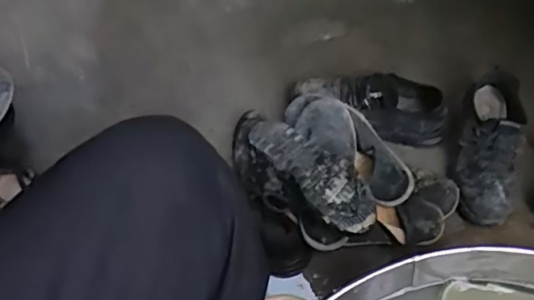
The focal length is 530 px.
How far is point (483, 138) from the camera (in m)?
0.798
